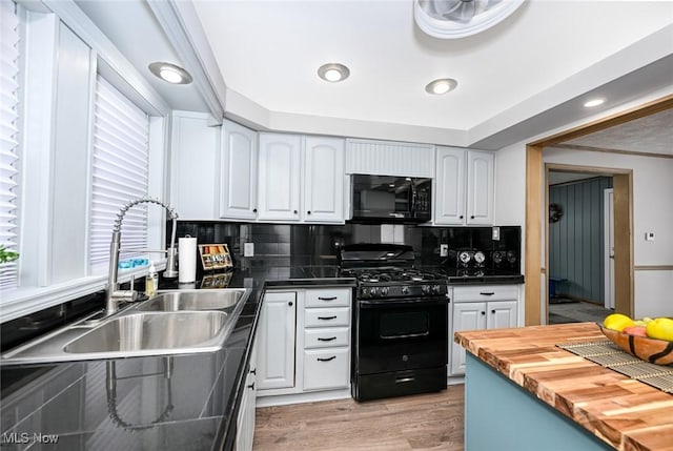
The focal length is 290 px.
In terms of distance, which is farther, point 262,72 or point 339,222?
point 339,222

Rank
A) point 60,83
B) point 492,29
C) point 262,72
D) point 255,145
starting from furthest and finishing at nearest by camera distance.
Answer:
point 255,145 → point 262,72 → point 492,29 → point 60,83

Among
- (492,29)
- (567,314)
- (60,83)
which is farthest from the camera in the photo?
(567,314)

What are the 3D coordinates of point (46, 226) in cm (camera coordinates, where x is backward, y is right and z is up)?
(-108, -107, 0)

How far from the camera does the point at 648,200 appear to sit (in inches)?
162

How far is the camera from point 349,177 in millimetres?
2752

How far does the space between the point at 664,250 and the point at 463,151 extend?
368 centimetres

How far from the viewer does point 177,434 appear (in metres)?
0.53

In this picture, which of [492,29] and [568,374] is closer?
[568,374]

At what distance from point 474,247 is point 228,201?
8.68 feet

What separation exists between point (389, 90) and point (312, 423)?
2522mm

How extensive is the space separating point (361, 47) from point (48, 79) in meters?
1.49

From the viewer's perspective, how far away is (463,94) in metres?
2.32

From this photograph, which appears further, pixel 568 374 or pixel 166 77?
pixel 166 77

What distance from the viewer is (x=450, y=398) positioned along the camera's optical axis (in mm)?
2336

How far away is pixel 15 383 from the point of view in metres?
0.72

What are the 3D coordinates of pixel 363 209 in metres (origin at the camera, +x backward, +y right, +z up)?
(-2.71, 0.25, 0.15)

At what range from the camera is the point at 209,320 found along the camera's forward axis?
133cm

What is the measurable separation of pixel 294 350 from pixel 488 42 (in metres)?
2.41

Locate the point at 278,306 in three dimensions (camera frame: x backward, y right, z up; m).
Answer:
(-2.21, -0.44, -0.61)

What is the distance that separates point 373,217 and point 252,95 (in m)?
1.47

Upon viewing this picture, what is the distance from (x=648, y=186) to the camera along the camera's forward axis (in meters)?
4.10

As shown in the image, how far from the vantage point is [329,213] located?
2.73 m
